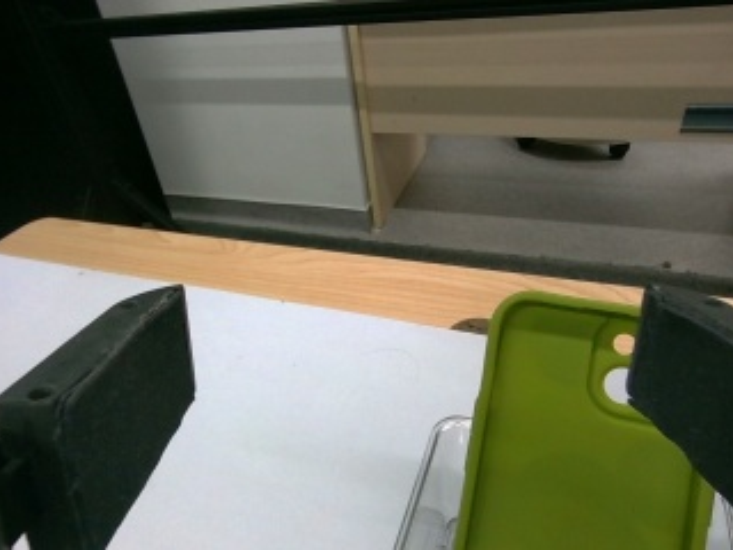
**Question:** So how far away from us is pixel x=351, y=156 in this picture? Reply in plain English.
**Answer:** Pixel x=351, y=156 is at a depth of 1453 millimeters.

**Question:** Quick one: depth of the green case at x=573, y=459? Reply in plain English.
**Answer:** The z-distance from the camera to the green case at x=573, y=459 is 173 millimeters.

**Question:** Estimate, in the real 3D scene, the distance from pixel x=383, y=310 to pixel x=225, y=182. Reply in plain English.
**Answer:** Going straight from pixel x=383, y=310 to pixel x=225, y=182 covers 1412 millimeters.

**Question:** Okay, pixel x=326, y=129 versus pixel x=408, y=491: which one's closer to the camera? Reply in plain English.
**Answer:** In this photo, of pixel x=326, y=129 and pixel x=408, y=491, the one closer to the camera is pixel x=408, y=491.

**Question:** What is the depth value of pixel x=225, y=182? Reply in plain English.
**Answer:** The photo places pixel x=225, y=182 at a depth of 1672 millimeters.

